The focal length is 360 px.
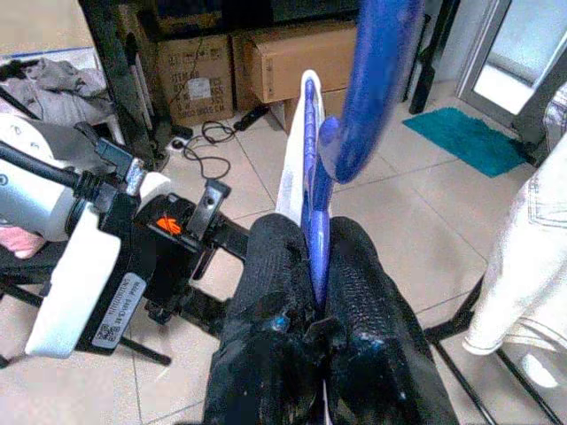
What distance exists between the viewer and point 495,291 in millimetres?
487

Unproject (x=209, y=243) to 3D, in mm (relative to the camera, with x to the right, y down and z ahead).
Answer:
(-39, 19, 186)

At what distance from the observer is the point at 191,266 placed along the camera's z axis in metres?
0.172

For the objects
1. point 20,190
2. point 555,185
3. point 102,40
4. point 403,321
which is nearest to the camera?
point 403,321

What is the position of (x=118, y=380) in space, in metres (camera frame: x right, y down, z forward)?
(-0.409, 0.427, 0.880)

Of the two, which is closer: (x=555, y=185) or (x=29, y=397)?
(x=555, y=185)

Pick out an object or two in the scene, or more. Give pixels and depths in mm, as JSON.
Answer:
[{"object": "blue stem", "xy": [372, 80], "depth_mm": 56}]

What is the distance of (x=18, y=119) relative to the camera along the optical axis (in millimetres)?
165

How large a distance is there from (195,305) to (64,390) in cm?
92.4

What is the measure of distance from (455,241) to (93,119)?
123.2cm

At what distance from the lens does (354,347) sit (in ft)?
0.186

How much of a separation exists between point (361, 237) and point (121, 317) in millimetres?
114

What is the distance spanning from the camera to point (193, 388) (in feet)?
2.810

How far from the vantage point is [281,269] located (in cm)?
7.0

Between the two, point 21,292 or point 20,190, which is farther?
point 21,292

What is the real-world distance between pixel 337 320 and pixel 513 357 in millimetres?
1049

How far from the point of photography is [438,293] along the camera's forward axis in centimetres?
96.6

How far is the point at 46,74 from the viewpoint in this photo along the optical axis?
3.675 ft
